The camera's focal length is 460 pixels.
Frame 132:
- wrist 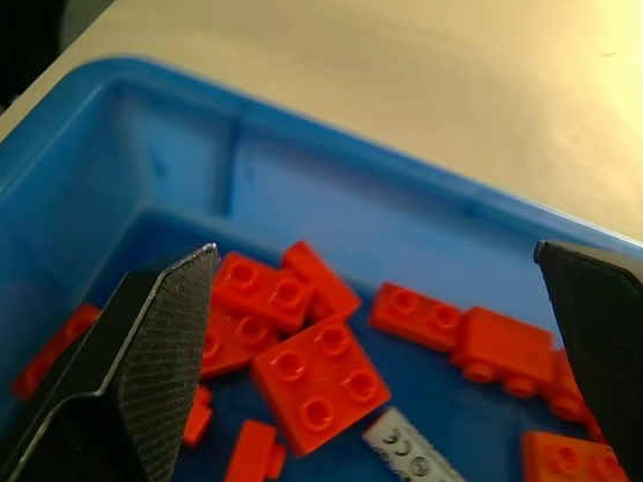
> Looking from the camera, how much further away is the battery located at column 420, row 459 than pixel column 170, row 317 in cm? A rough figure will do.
Around 7cm.
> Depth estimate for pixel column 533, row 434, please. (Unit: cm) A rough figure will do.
Around 15cm.
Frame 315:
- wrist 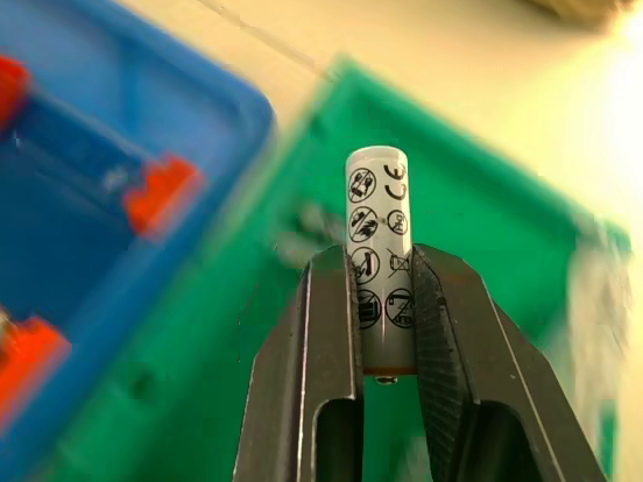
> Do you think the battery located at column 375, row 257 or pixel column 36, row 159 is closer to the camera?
The battery located at column 375, row 257.
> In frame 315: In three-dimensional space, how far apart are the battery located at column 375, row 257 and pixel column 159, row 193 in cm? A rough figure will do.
Around 10cm.
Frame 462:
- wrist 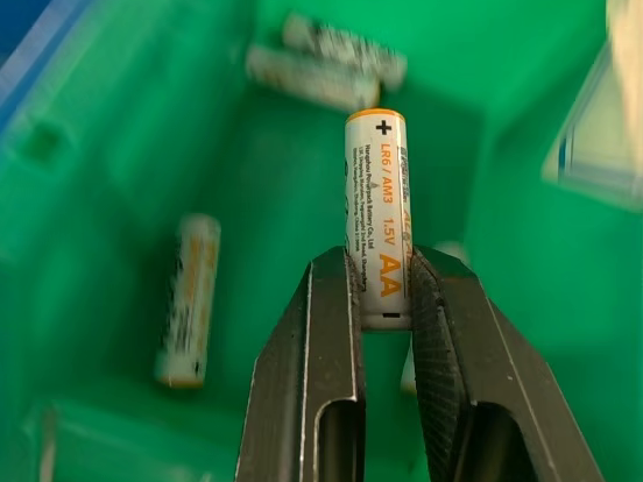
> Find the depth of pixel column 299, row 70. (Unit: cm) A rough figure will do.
Around 22cm.
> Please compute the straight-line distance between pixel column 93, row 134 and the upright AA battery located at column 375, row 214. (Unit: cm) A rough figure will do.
Around 6cm.
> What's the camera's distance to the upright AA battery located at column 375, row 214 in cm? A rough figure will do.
Around 9cm.
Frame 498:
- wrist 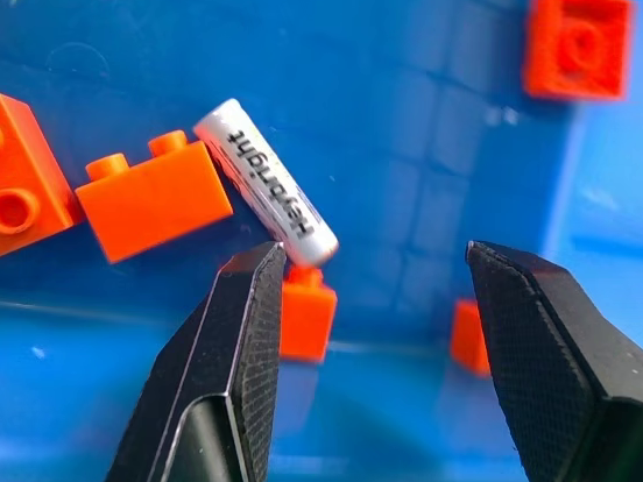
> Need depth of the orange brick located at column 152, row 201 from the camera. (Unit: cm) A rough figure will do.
Around 11cm.
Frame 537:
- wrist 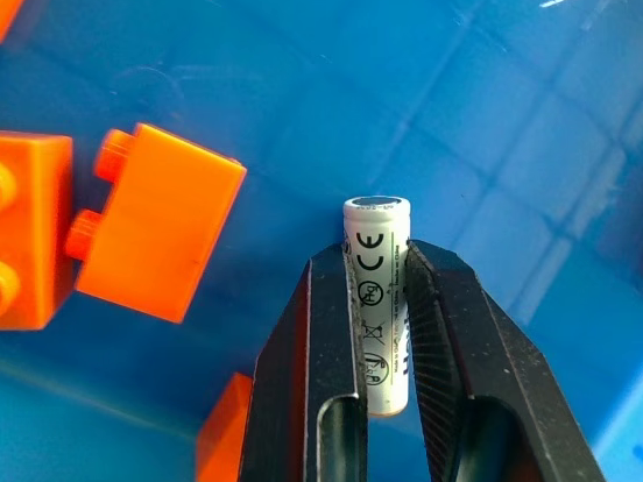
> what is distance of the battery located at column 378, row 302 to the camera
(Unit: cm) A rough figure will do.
Around 10cm.
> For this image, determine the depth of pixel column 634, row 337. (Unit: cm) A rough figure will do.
Around 13cm.
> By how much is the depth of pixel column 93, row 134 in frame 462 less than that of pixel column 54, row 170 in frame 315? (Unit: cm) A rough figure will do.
8cm.
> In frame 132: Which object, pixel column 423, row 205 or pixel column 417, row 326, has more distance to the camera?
Pixel column 417, row 326.
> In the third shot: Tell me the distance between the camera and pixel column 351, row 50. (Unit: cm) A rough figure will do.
Around 22cm.
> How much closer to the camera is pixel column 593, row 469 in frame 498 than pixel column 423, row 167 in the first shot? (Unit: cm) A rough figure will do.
7cm.
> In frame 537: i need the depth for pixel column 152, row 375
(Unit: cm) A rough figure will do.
Around 11cm.
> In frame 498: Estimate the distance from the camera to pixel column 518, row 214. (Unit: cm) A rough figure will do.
Around 15cm.
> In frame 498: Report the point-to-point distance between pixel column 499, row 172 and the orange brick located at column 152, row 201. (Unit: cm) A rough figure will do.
Around 11cm.
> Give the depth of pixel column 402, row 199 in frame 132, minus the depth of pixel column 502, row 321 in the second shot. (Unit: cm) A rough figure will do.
7cm.
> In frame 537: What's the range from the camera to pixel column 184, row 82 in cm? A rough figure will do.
Around 9cm.
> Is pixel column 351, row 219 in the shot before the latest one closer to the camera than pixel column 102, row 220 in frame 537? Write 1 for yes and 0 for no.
0
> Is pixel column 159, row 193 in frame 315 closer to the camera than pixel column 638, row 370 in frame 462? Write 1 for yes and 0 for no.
0
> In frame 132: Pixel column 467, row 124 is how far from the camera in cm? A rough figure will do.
Around 25cm.
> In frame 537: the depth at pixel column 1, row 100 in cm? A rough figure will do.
Around 9cm.
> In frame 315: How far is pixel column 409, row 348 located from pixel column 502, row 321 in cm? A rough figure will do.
Around 2cm.
